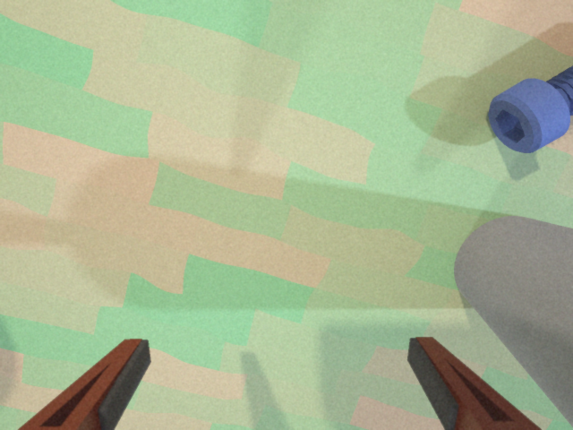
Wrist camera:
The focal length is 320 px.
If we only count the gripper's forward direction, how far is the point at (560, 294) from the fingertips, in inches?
0.3
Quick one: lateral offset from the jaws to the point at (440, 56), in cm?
right 6.2
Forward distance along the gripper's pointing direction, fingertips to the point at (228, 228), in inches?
2.5
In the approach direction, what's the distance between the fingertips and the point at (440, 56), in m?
0.063
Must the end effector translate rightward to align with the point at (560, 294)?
yes
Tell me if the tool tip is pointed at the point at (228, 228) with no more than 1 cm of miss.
no
